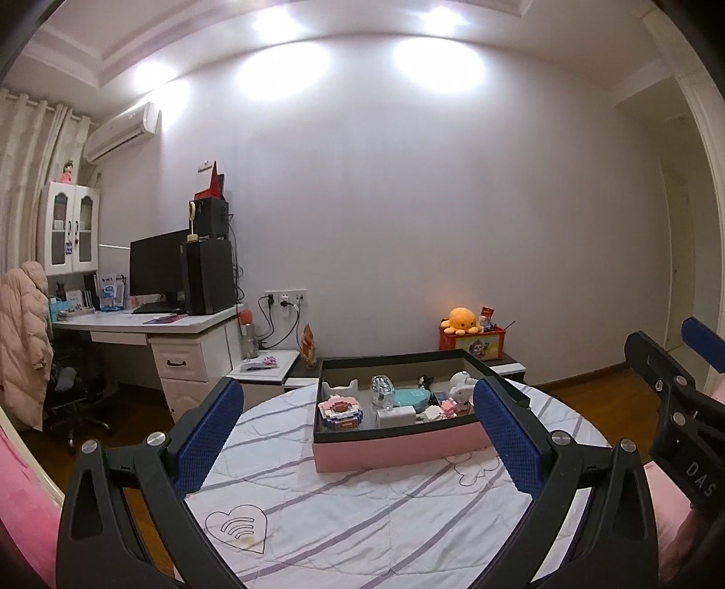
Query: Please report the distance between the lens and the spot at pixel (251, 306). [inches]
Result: Looks like 60.7 in.
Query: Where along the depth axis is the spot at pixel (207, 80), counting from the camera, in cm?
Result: I'd say 135.2 cm.
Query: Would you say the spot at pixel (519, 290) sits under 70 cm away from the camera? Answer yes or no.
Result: no
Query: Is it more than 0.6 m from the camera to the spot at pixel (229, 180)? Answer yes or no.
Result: yes
